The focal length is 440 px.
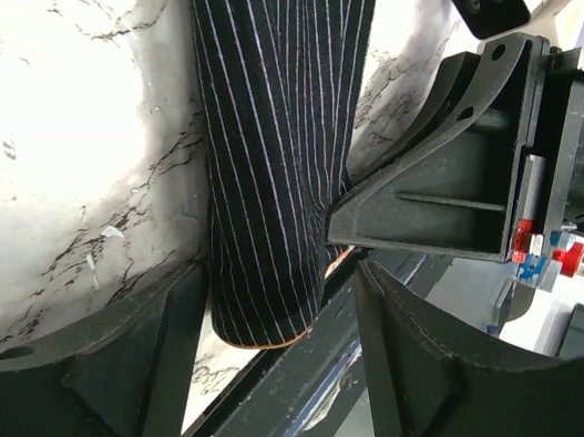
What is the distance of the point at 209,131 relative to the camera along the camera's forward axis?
0.13 m

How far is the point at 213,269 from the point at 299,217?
36 millimetres

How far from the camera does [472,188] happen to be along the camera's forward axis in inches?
7.67

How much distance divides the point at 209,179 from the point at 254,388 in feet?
0.40

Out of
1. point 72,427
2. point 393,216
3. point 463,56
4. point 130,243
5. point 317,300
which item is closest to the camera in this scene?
point 72,427

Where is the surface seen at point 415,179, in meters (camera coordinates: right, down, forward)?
(0.053, -0.017, 0.188)

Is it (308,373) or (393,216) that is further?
(308,373)

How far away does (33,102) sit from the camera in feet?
0.32

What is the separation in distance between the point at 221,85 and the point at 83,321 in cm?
6.9

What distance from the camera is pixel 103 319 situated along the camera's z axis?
92 millimetres

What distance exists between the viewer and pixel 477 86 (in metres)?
0.19

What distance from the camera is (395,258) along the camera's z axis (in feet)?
1.02

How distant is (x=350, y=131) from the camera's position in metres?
0.18

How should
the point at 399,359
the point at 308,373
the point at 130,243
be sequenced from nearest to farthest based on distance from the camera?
the point at 399,359 → the point at 130,243 → the point at 308,373

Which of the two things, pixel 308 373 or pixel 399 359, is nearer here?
pixel 399 359

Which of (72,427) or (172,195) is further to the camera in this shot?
(172,195)

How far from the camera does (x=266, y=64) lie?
120mm

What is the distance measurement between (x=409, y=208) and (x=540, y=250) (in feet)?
0.20

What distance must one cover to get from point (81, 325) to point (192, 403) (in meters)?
0.10

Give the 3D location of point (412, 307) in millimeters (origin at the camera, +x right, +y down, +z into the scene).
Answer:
(28, 20, 99)

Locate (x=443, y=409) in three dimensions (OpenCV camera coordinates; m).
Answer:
(0.022, 0.027, 0.062)

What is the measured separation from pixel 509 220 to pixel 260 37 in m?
0.14

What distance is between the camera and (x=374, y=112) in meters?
0.22
